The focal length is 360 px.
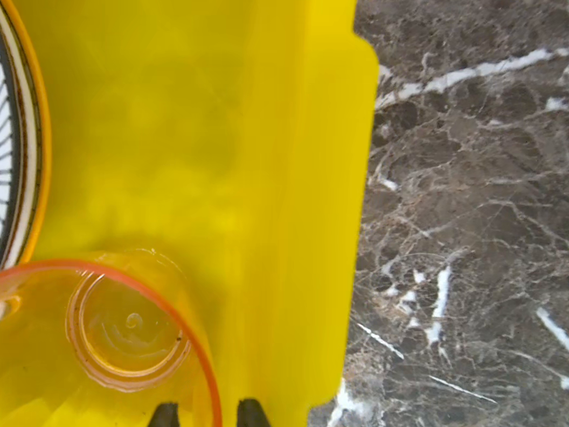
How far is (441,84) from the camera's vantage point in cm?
21.0

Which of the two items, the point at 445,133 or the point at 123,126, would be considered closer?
the point at 123,126

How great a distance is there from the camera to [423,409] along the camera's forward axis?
0.215 m

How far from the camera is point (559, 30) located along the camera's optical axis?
0.730ft

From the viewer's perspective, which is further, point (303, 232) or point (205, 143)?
point (205, 143)

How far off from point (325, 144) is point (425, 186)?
13.0 centimetres

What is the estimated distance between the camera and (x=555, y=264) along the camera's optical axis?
228 millimetres

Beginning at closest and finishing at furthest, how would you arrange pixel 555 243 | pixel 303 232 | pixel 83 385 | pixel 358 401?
1. pixel 303 232
2. pixel 83 385
3. pixel 358 401
4. pixel 555 243

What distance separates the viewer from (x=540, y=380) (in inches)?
9.02

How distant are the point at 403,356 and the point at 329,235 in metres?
0.141

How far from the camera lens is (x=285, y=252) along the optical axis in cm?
9.4

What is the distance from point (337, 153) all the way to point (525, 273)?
175 millimetres

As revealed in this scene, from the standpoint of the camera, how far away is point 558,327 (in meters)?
0.230

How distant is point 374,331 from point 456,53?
14.2 centimetres

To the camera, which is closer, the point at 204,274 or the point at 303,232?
the point at 303,232

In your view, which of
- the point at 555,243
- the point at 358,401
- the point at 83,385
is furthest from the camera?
the point at 555,243

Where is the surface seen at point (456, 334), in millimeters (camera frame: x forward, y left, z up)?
(217, -87, -60)

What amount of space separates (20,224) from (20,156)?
23 mm

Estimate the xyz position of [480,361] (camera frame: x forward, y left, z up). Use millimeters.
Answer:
(221, -100, -74)

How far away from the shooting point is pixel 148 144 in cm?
17.2

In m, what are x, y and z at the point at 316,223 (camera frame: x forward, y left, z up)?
(0.096, -0.007, -0.002)

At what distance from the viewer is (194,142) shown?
177 millimetres

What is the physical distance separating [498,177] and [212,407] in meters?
0.190
